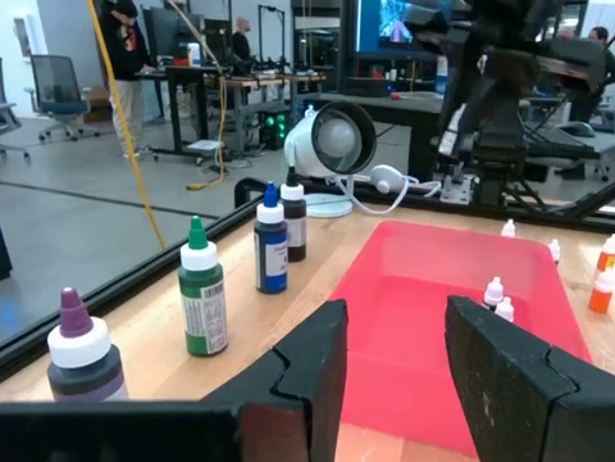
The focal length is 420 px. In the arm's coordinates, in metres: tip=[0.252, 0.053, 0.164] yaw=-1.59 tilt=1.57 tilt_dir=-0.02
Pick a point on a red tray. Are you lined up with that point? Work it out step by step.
Red tray: pixel (420, 263)
Spot straight below the gripper: below the picture
Gap right in the picture ≈ 0.070 m
Gap up in the picture ≈ 0.335 m
Picture right, in the arm's axes = (cos(yaw), sin(yaw)) = (cos(-1.59), sin(-1.59)) = (-0.019, -1.000)
Picture up, in the arm's axes = (-sin(yaw), cos(yaw)) = (1.000, -0.019)
Move = gap right × picture right + gap up × picture up = 0.070 × (-0.019, -1.000) + 0.335 × (1.000, -0.019) = (0.334, -0.076) m
Target = tip + move = (0.252, 0.053) + (0.334, -0.076) = (0.586, -0.023) m
Length of the move = √(0.334² + (-0.076)²) = 0.343 m
Lined up (within 0.02 m)? 0.343 ≥ 0.02, so no
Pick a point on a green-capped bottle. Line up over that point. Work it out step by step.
Green-capped bottle: pixel (201, 270)
Spot straight below the gripper: below the picture
Gap right in the picture ≈ -0.125 m
Gap up in the picture ≈ 0.194 m
Picture right, in the arm's axes = (cos(yaw), sin(yaw)) = (cos(-1.59), sin(-1.59)) = (-0.019, -1.000)
Picture up, in the arm's axes = (-sin(yaw), cos(yaw)) = (1.000, -0.019)
Move = gap right × picture right + gap up × picture up = -0.125 × (-0.019, -1.000) + 0.194 × (1.000, -0.019) = (0.196, 0.121) m
Target = tip + move = (0.252, 0.053) + (0.196, 0.121) = (0.448, 0.174) m
Length of the move = √(0.196² + 0.121²) = 0.230 m
Lined up to begin with (within 0.02 m)? 0.230 ≥ 0.02, so no
